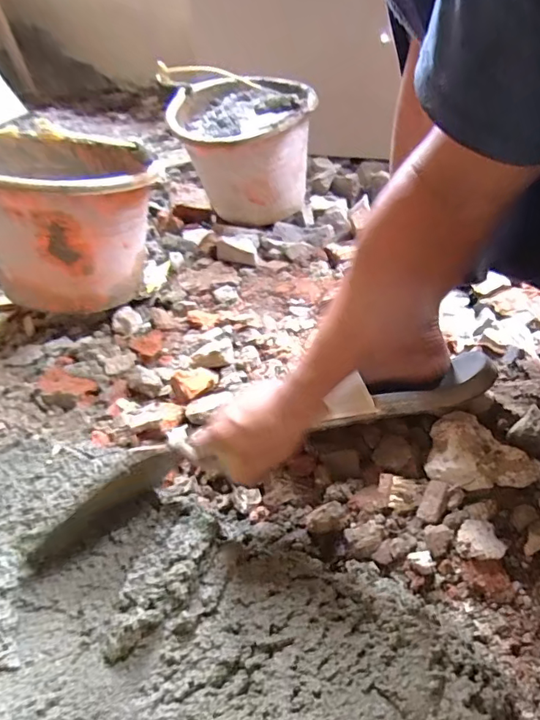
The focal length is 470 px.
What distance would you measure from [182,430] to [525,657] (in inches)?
16.81

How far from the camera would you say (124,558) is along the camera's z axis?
0.460 meters

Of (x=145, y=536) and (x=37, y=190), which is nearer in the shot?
(x=145, y=536)

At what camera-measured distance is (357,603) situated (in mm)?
388

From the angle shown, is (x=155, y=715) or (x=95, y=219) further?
(x=95, y=219)

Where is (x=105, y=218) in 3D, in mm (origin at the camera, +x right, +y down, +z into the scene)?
(-200, -179, 672)

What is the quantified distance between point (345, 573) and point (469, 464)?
16.5cm

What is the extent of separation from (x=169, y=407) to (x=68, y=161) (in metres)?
0.497

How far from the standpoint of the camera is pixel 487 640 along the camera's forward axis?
37.2 centimetres

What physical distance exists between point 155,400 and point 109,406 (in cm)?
5.3

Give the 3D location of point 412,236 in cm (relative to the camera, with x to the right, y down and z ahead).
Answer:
(10.0, -8.3, 31.3)

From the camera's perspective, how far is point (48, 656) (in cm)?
40.8

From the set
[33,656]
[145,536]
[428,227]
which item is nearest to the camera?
[428,227]

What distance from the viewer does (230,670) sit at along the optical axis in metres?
0.373

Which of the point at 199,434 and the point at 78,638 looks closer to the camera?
the point at 78,638

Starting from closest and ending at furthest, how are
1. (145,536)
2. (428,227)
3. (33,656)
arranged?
(428,227)
(33,656)
(145,536)

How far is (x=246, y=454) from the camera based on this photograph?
0.423m

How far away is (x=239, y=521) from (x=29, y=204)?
44.6 centimetres

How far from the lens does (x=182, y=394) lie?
61.9 centimetres

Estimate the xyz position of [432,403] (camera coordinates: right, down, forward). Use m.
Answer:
(0.177, 0.048, 0.478)

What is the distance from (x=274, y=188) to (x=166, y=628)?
75.3cm

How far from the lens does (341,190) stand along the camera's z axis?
1.053 meters

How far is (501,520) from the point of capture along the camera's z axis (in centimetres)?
44.0
